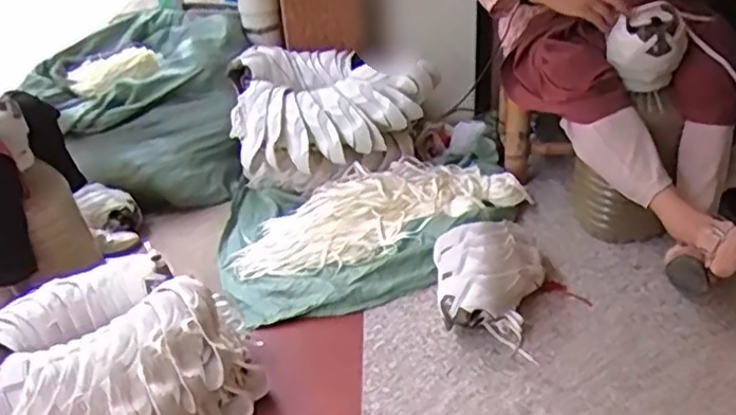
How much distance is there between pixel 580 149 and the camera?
1.289 meters

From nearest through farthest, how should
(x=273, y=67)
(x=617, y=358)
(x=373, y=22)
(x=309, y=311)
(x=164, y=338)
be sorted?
(x=164, y=338) → (x=617, y=358) → (x=309, y=311) → (x=273, y=67) → (x=373, y=22)

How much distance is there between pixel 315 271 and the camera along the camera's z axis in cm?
142.0

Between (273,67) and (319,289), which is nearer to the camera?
(319,289)

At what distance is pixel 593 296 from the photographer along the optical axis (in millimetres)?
1297

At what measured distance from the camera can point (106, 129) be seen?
2.025 m

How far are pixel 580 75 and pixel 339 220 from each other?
590 millimetres

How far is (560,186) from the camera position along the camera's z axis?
168.9 cm

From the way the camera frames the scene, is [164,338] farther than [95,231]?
No

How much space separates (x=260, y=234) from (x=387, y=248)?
1.020ft

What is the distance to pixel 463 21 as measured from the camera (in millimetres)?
1803

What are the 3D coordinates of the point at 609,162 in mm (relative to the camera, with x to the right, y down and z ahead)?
(452, -84, 1252)

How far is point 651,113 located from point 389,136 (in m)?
0.560

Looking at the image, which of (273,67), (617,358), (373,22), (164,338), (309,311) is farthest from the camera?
(373,22)

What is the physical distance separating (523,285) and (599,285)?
194mm

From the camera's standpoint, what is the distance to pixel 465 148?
1.654 metres

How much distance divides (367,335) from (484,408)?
0.869 feet

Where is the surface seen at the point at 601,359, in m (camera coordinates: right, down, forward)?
(0.405, 0.264, 1.163)

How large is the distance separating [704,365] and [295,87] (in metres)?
1.016

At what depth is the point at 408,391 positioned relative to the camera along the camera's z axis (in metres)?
1.146

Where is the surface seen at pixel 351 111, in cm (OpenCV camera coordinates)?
(-3.6, -21.0, 146.9)

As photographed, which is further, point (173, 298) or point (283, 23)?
point (283, 23)

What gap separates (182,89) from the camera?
71.01 inches
